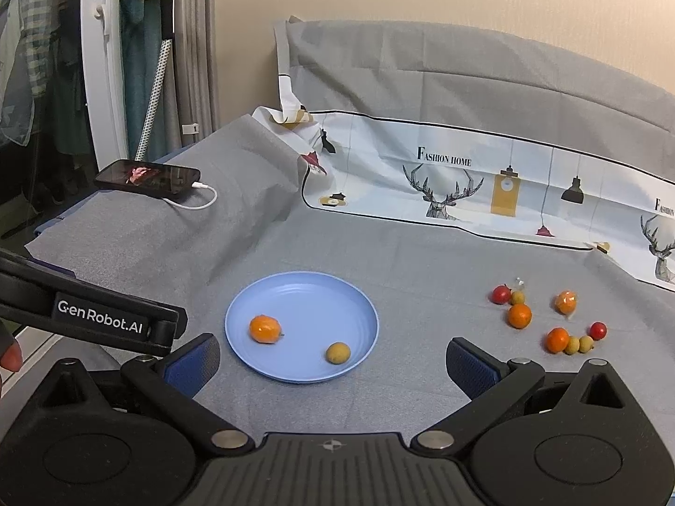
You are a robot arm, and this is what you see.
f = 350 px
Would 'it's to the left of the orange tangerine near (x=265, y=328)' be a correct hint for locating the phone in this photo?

yes

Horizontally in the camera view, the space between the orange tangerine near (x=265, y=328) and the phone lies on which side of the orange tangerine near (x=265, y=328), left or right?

left

